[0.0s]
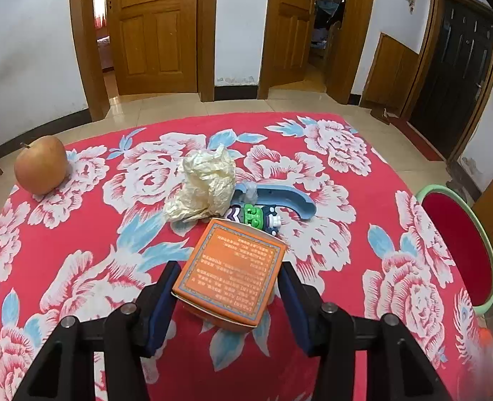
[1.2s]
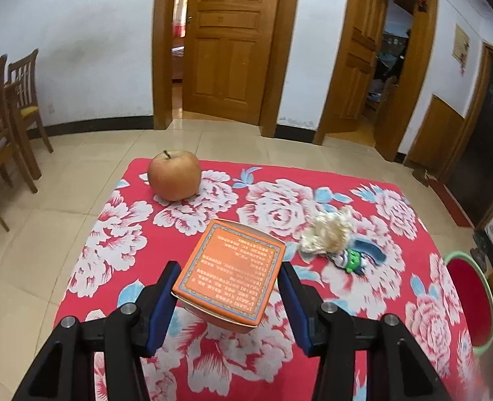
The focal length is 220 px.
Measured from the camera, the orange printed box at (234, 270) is 101 mm away.
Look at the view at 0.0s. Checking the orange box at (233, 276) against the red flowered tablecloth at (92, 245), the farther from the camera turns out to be the red flowered tablecloth.
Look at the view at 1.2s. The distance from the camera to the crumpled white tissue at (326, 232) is 222 mm.
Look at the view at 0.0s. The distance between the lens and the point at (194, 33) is 1260 mm.
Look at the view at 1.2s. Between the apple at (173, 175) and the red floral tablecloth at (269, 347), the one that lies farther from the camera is the apple.
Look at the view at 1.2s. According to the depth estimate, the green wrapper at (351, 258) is 227 mm from the camera.
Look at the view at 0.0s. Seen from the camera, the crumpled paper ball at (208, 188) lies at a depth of 139 mm.
